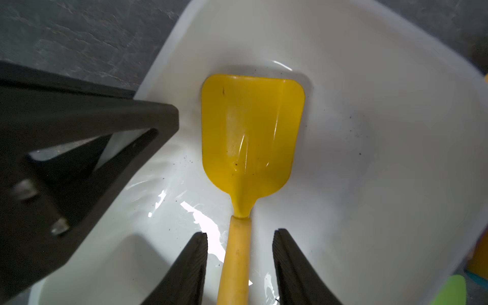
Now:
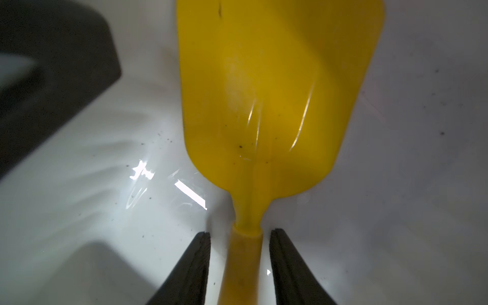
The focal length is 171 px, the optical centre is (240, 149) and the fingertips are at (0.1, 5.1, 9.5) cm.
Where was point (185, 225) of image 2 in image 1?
[199, 220]
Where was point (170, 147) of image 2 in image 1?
[191, 165]
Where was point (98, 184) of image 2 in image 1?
[147, 190]
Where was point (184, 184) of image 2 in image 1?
[198, 191]
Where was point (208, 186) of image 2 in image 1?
[214, 192]
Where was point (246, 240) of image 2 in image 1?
[240, 223]
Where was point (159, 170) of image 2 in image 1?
[183, 181]
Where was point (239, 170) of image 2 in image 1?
[234, 180]
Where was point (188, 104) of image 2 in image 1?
[205, 139]
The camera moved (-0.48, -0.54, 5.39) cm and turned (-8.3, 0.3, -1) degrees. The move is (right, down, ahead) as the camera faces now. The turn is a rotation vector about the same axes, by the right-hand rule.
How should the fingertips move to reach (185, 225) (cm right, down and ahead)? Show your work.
Match in image 1: (199, 220)
Lens distortion: small, but non-square pixels can throw off triangulation
Depth by eye ≈ 10.4 cm
Right of the camera ≈ -3.3 cm
Down from the camera ≈ 4.3 cm
Offset = (right, down, depth) - fingertips = (-3.3, 4.3, 10.4) - (0.1, 5.1, 9.5) = (-3.4, -0.8, 0.9) cm
Would the fingertips close on that exact spot? maybe
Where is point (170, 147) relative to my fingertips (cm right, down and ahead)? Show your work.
Match in image 1: (191, 165)
Lens distortion: small
With the camera's turn undone = (191, 165) rotated by (8.3, -0.3, 1) degrees = (190, 139)
Shift in x = 190 - 170 = 20 px
Pixels from centre = 190 - 240 = -50 px
Depth = (focal length · move right - pixels from centre · move ahead) / shift = (171 · (-0.48) - (-50) · 5.39) / 20 = (-82.08 - (-269.5)) / 20 = 187.42 / 20 = 9.4 cm
Right of the camera = (x - centre x) · depth / focal length = (170 - 240) · 9.4 / 171 = -3.8 cm
Down from the camera = (y - centre y) · depth / focal length = (147 - 149) · 9.4 / 171 = -0.1 cm
Offset = (right, down, depth) - fingertips = (-3.8, -0.1, 9.4) - (0.1, 5.1, 9.5) = (-3.9, -5.2, -0.1) cm
Would the fingertips close on that exact spot? no
